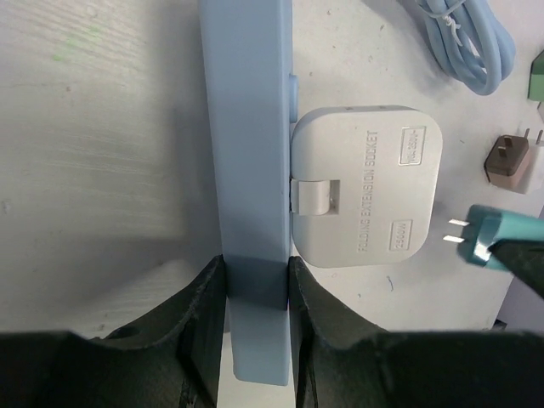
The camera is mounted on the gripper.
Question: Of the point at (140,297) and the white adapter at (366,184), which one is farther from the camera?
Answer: The farther one is the point at (140,297).

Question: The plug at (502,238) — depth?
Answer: Estimated at 22.6 centimeters.

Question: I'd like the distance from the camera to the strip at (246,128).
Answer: 11.0 centimeters.

